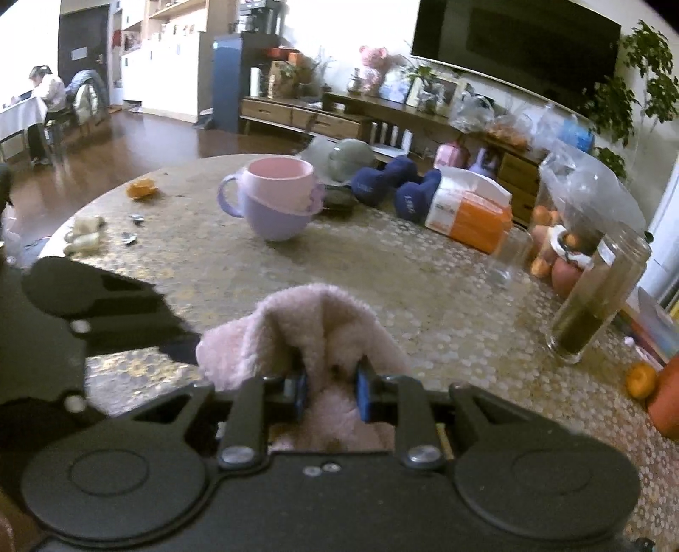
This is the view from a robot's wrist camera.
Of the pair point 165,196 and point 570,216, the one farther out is point 165,196.
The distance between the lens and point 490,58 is 127 cm.
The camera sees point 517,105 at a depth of 138 cm.
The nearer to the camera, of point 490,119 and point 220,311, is point 220,311.
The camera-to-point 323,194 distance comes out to 40 cm.
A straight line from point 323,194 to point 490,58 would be 172 cm long.
